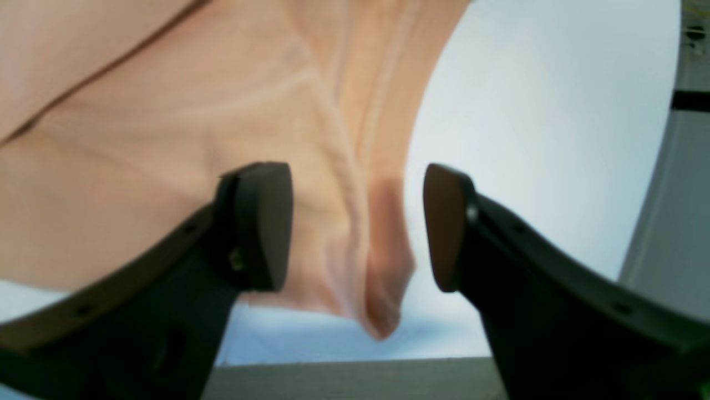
- the surface at (146, 18) further from lens than the surface at (511, 220)
(Y/N)
- Y.
- For this image, is the camera closer to the surface at (121, 66) or not, when compared with the surface at (481, 152)? (Y/N)
- Y.
- Tell me how far into the scene the surface at (514, 148) sits, measured from the camera.
- 8.0 in.
- How distant is the surface at (146, 18) from the surface at (121, 66)?
- 1.0 in.
- How far is the surface at (4, 66) from me, looking through this camera?
- 4.9 in.
- What is the distance between the camera and the surface at (205, 134)?
- 5.1 in.
